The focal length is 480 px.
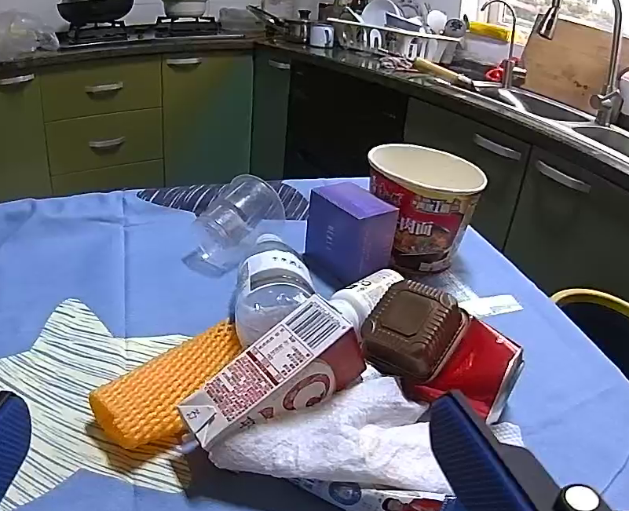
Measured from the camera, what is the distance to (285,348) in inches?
11.60

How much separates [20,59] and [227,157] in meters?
0.955

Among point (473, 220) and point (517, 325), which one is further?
point (473, 220)

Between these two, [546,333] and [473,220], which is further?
[473,220]

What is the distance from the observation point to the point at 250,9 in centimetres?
198.6

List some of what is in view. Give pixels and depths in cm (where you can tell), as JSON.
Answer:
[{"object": "clear cup", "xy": [235, 220]}, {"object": "red-and-white carton", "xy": [272, 371], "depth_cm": 28.6}, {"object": "brown plastic box", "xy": [414, 331], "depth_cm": 33.6}, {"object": "white paper towel", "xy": [345, 441], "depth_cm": 27.5}, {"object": "orange foam net", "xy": [162, 394]}, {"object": "purple box", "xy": [348, 228], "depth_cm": 46.8}]

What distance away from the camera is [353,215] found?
458 mm

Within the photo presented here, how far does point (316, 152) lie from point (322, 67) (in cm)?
30.3

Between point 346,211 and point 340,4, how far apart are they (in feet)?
5.663

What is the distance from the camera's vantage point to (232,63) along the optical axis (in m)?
1.834

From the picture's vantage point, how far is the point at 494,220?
3.643 feet

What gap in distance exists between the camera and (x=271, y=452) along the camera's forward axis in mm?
266

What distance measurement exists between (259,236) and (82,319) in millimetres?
198

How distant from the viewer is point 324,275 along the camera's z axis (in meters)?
0.498

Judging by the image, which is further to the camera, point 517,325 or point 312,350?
point 517,325

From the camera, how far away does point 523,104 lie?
127.9 centimetres

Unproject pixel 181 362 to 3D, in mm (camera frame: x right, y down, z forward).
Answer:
(-96, 79, 340)

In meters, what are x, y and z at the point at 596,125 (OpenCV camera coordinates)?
(0.791, -0.350, 1.135)
